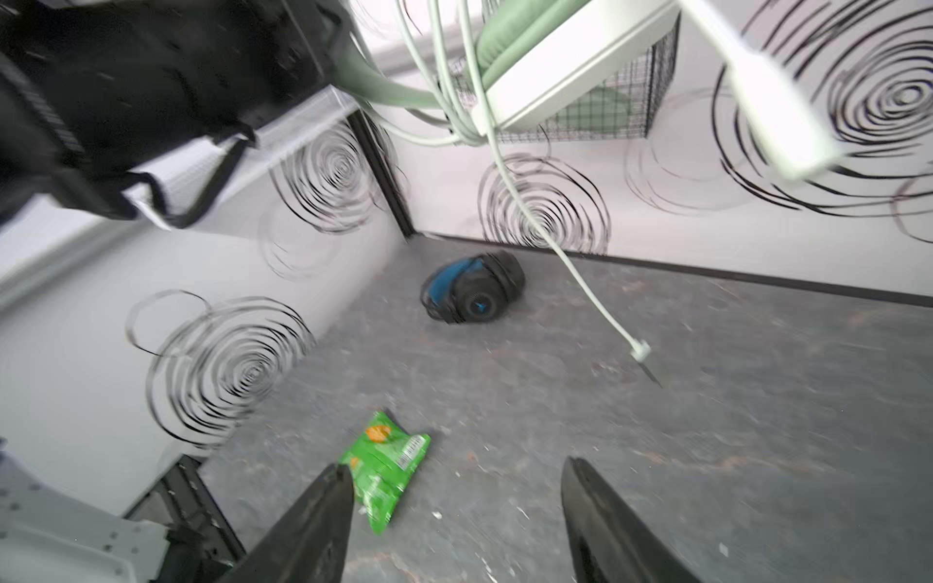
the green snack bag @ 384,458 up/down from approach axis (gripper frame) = 0.325 meters down
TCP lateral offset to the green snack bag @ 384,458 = 0.100 meters left
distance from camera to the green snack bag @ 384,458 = 0.467 meters
